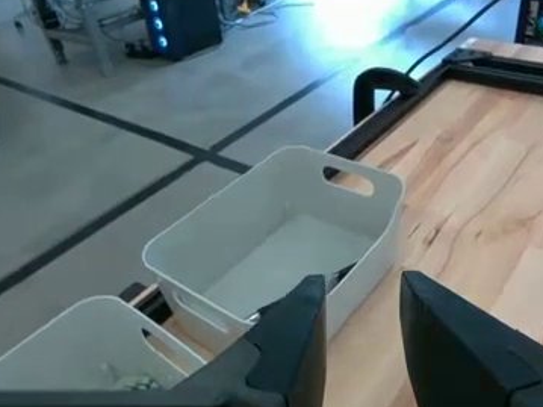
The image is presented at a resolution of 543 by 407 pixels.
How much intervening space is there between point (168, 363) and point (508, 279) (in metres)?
0.291

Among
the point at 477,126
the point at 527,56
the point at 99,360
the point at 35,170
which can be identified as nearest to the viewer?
the point at 99,360

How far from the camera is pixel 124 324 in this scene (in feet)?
1.140

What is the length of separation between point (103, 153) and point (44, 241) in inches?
26.33

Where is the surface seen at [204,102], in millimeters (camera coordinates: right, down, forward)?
(-378, -590, 2906)

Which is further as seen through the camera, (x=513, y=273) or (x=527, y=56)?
(x=527, y=56)

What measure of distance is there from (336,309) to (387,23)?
371.9cm

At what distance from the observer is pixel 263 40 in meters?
3.671

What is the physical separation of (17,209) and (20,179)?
0.279 meters

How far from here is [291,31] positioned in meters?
3.763

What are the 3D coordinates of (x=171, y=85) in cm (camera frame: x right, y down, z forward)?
(-61.7, -74.2, 315.7)

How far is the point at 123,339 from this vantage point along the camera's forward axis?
356 millimetres

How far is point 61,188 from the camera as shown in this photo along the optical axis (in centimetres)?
231.6

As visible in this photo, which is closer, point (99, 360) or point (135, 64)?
point (99, 360)

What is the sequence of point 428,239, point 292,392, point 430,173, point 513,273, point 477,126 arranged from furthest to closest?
point 477,126
point 430,173
point 428,239
point 513,273
point 292,392

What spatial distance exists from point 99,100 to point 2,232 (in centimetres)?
126.6

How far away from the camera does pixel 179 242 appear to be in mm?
409

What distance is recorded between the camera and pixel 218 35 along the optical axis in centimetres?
366.2

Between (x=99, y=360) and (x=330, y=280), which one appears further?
(x=330, y=280)

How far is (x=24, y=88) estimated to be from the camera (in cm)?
340.4

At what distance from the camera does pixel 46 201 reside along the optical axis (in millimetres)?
2234

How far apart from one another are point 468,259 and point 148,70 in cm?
329.2

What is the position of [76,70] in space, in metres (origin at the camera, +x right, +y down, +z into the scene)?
(-1.358, -0.935, 3.574)
